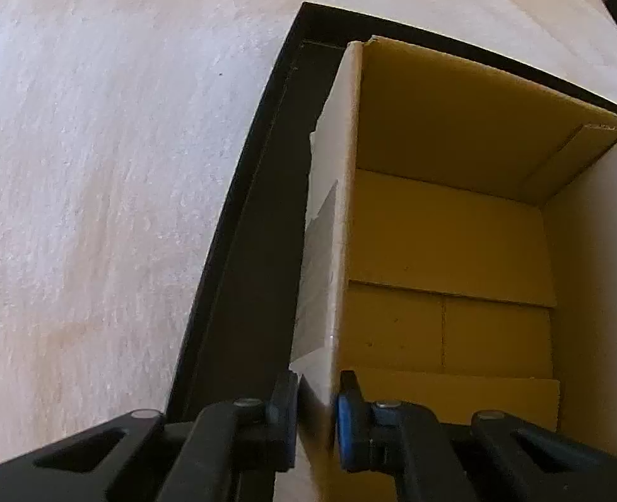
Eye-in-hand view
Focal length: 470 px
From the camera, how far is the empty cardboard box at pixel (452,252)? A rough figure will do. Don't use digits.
nine inches
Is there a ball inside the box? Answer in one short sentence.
No, there is no ball inside the box.
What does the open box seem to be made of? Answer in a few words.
Brown cardboard
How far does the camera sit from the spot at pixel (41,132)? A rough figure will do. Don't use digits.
ten inches
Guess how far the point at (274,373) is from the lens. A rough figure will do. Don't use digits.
eight inches
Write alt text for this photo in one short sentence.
A black gripper straddles the side of an open, empty box sitting in a black tray on a pale surface.
